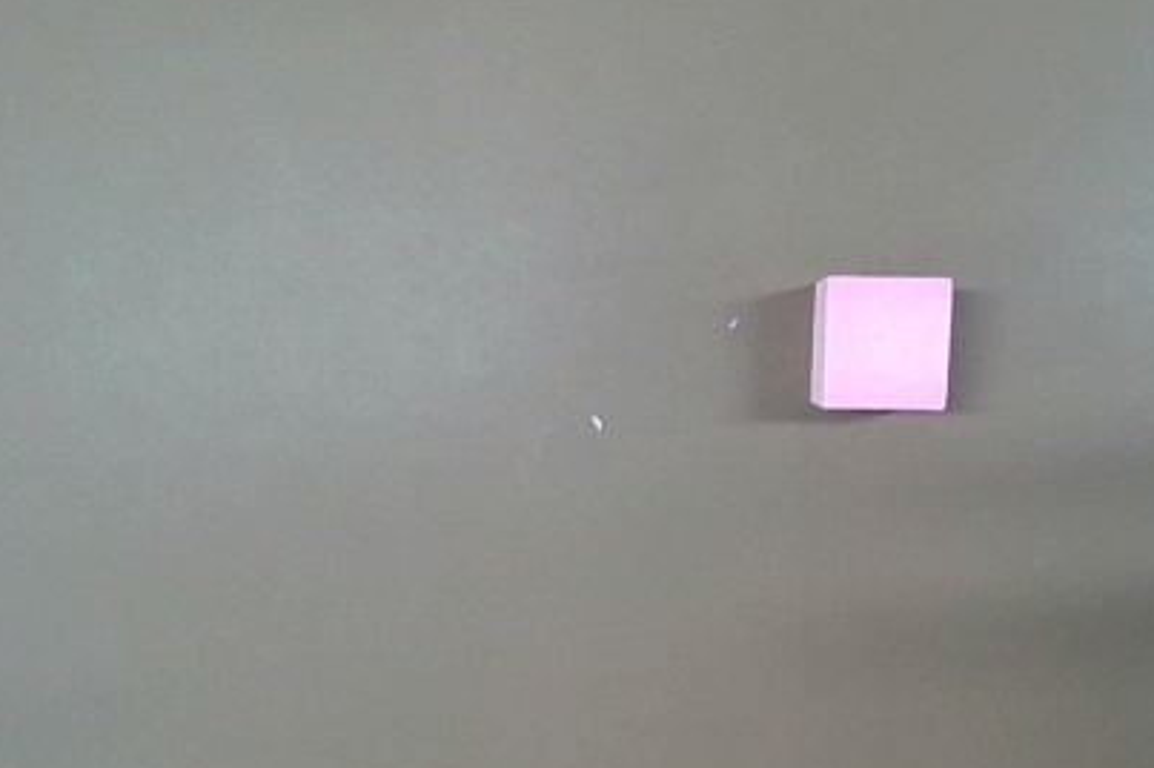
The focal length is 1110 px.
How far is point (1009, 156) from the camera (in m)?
0.575
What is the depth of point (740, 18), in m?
0.570
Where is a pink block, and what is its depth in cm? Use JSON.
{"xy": [880, 328], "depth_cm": 52.8}
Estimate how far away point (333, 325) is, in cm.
59.4
